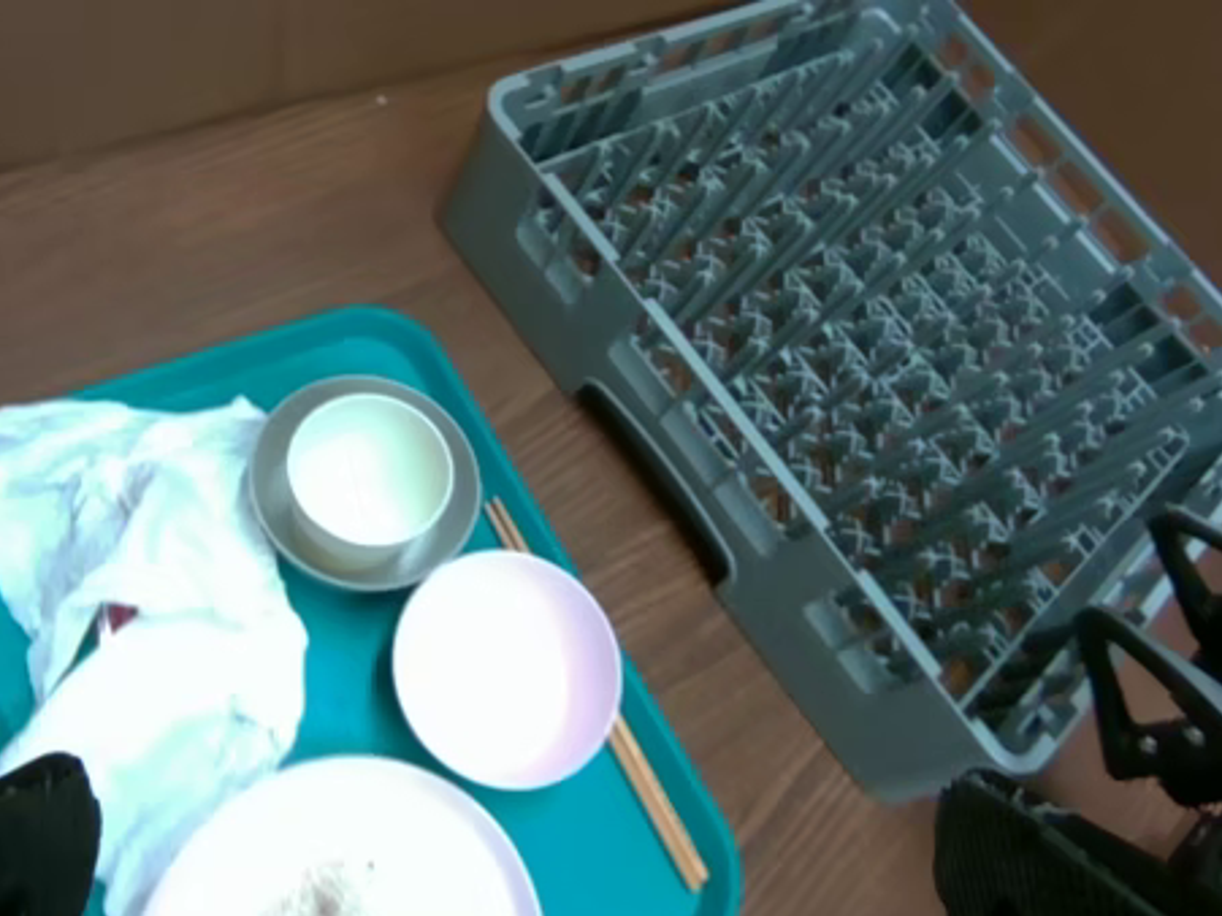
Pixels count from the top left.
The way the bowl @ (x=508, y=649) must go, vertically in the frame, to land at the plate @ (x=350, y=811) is down.
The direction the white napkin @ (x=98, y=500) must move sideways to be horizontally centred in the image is right.
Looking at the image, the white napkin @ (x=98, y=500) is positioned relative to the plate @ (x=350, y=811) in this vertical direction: up.
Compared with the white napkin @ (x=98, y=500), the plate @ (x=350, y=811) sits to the right in the photo.
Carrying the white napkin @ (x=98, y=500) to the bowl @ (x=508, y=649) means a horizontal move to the right in the frame.
